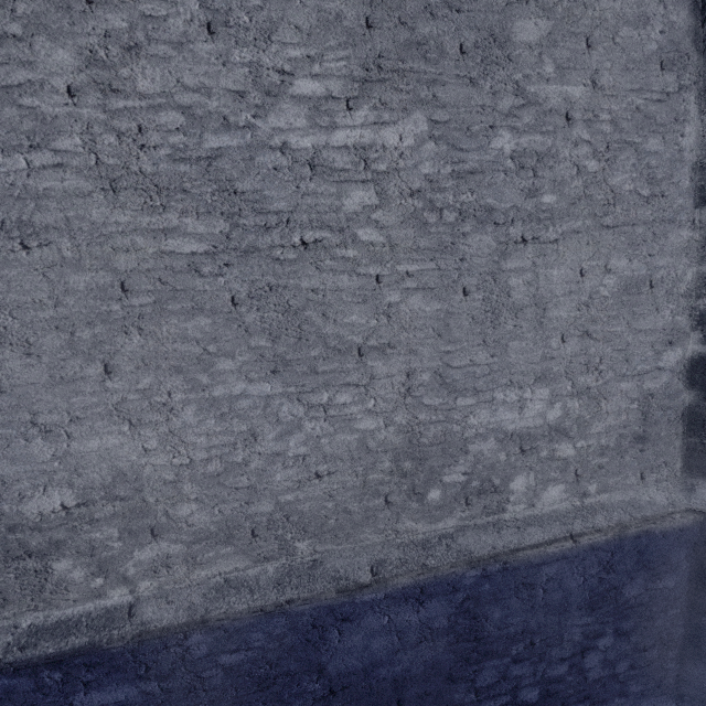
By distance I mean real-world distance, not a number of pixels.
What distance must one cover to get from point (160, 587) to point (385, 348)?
2.24 metres

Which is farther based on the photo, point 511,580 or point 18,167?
point 511,580

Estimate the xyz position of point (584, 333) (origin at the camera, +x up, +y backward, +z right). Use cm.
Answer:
(15, -279, 183)

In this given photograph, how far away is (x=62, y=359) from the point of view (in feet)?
7.11

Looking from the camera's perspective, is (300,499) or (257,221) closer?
(257,221)

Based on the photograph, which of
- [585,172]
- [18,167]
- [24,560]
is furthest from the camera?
[585,172]

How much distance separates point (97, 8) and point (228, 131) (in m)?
0.92

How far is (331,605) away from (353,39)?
3783mm

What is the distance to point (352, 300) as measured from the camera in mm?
2441

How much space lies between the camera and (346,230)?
2385 millimetres

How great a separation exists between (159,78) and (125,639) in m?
3.47

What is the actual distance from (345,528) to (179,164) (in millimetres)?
2694

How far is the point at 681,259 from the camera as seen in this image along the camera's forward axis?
288 cm

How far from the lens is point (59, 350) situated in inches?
85.0

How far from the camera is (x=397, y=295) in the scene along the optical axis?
8.18ft

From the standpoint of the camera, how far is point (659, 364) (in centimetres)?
295

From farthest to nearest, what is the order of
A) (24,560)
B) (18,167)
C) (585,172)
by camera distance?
(585,172)
(24,560)
(18,167)

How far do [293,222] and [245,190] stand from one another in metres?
0.35

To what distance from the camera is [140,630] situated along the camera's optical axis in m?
2.27

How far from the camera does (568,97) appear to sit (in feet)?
8.41

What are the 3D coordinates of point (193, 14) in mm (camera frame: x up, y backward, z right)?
(2009, -2098, -947)

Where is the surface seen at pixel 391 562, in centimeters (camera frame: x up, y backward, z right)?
(-154, -260, 28)

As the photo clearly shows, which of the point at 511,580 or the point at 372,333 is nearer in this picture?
the point at 372,333
